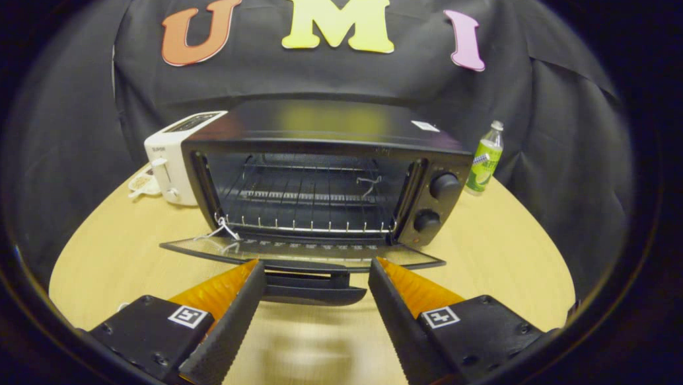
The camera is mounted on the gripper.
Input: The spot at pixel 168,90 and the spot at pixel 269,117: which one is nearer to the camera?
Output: the spot at pixel 269,117
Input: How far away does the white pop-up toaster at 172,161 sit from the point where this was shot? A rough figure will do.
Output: ~269mm
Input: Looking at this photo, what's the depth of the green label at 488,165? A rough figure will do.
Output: ~398mm
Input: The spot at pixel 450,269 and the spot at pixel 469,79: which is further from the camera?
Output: the spot at pixel 469,79
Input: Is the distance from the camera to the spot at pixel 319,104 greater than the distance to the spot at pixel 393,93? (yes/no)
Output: no
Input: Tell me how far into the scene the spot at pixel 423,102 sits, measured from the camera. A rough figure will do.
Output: ~619mm
